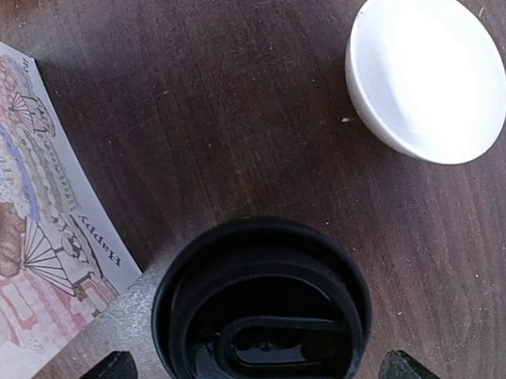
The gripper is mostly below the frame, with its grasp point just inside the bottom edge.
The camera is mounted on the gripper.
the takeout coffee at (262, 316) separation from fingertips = 2 centimetres.
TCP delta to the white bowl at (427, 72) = Right: 11 centimetres / up: 10 centimetres / forward: 14 centimetres.
